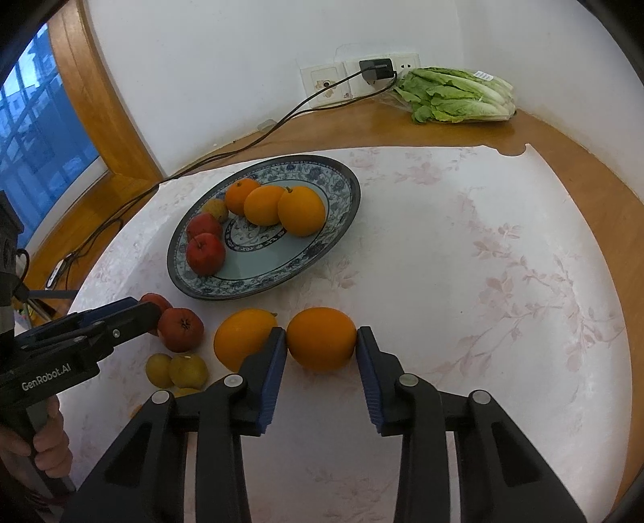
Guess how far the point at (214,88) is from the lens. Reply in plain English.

The depth is 33.3 centimetres.

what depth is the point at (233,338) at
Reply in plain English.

It's 11.9 centimetres away.

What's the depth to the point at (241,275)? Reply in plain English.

It's roughly 17.2 centimetres from the lens.

